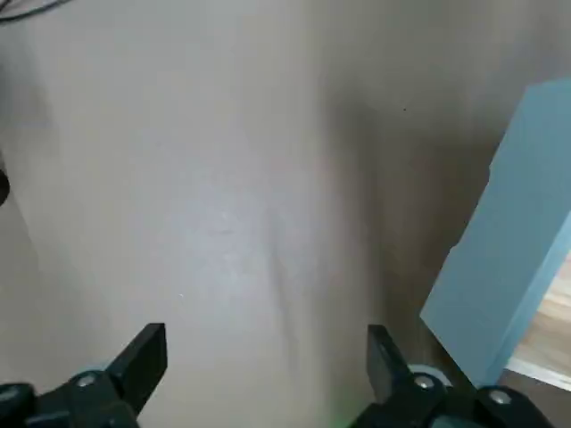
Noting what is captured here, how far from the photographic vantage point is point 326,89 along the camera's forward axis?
0.559 meters

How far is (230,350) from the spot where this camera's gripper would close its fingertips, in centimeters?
54.7

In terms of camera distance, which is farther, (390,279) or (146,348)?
(390,279)

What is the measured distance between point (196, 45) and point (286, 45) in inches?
5.61

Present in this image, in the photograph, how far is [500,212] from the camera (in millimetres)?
383

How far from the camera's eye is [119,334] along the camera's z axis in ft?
2.129

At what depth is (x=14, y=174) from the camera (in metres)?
0.586

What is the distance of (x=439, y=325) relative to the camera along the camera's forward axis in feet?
1.410

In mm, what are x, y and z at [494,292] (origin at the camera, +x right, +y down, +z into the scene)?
(214, 76, 353)

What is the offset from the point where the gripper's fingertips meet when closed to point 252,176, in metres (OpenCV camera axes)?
(-0.049, -0.123, 0.431)

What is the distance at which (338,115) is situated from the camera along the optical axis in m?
0.567

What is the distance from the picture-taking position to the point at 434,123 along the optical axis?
22.43 inches

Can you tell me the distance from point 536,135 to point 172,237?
0.540m

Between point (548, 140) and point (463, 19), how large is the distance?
0.304 m

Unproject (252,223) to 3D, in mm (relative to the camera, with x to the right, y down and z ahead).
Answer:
(-61, 8, 604)

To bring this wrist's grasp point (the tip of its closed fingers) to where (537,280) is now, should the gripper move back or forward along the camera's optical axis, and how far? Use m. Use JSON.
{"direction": "forward", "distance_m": 0.154}

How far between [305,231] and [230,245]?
0.134 metres

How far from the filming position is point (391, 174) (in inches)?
23.11

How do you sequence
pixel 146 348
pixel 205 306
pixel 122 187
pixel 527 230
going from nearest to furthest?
pixel 146 348
pixel 527 230
pixel 122 187
pixel 205 306

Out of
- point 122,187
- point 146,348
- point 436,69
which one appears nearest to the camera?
point 146,348

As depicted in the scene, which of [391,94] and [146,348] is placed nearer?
[146,348]

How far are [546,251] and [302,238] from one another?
0.367 metres

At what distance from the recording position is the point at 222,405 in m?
0.681

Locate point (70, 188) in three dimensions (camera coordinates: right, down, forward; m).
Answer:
(-0.373, -0.052, 0.591)

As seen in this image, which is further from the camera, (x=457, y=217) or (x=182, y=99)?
(x=457, y=217)

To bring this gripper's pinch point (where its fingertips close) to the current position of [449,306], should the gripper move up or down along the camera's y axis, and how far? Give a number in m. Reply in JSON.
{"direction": "down", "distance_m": 0.057}

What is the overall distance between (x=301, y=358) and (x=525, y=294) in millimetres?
442
